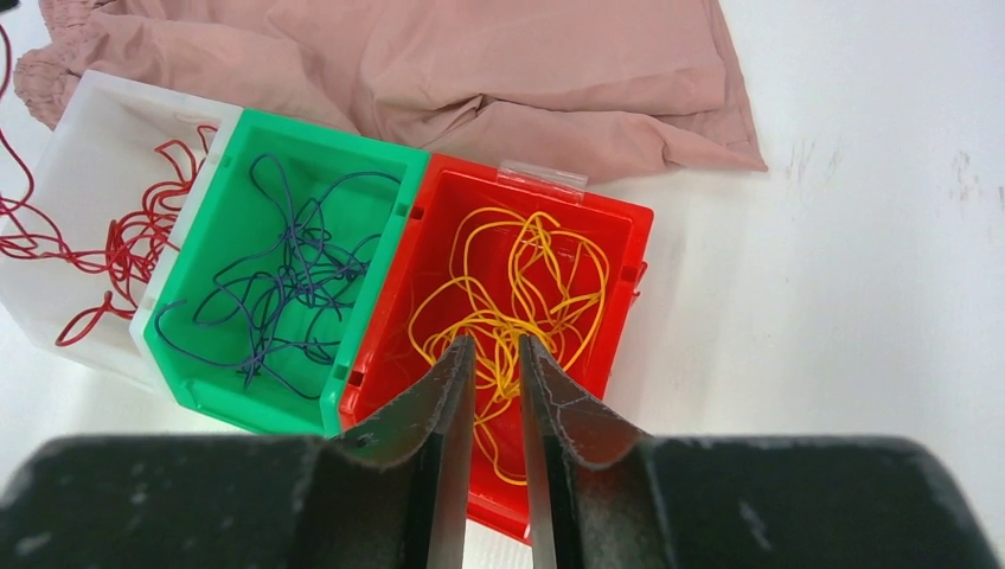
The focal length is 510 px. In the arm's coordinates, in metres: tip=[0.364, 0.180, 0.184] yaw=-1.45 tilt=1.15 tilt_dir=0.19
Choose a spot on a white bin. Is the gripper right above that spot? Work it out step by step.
White bin: at (102, 165)
Spot straight below the gripper: (540, 383)
Gap right in the picture ≈ -0.286 m
Gap up in the picture ≈ 0.141 m
Picture right, in the arm's axes = (cos(yaw), sin(yaw)) = (cos(-1.45), sin(-1.45)) = (0.121, -0.993)
Picture up, in the arm's axes = (-sin(yaw), cos(yaw)) = (0.993, 0.121)
Move = gap right * picture right + gap up * picture up = -0.286 * (0.121, -0.993) + 0.141 * (0.993, 0.121) = (0.105, 0.301) m
Target = tip + move = (0.364, 0.180) + (0.105, 0.301) = (0.469, 0.481) m
Distance to move = sqrt(0.105^2 + 0.301^2) = 0.319 m
Lined up (within 0.02 m)? 0.319 >= 0.02, so no
